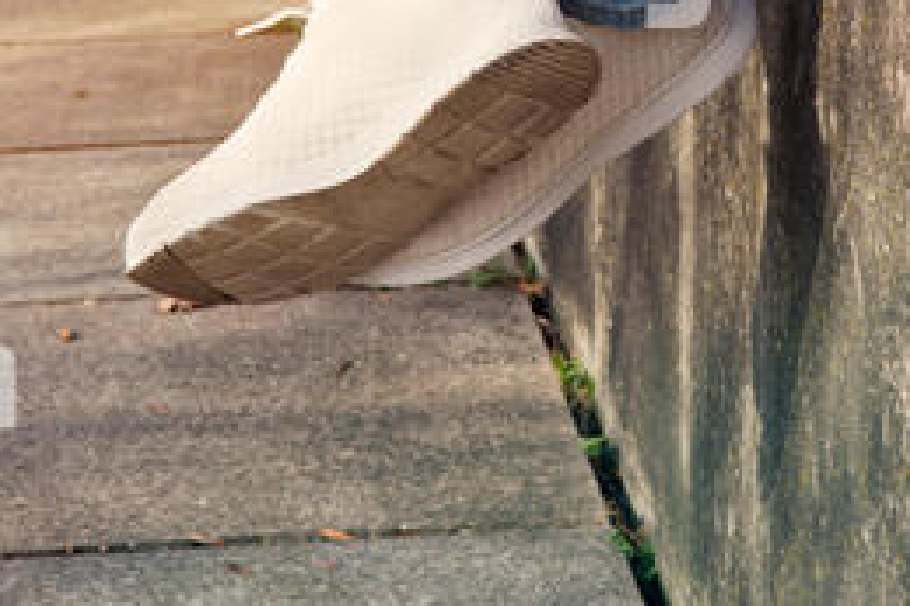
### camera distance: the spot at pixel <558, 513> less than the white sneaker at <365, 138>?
no

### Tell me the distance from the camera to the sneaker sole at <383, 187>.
1.61 m

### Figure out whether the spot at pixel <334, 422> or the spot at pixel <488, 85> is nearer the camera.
the spot at pixel <488, 85>

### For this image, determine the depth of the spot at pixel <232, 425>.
2.32 m

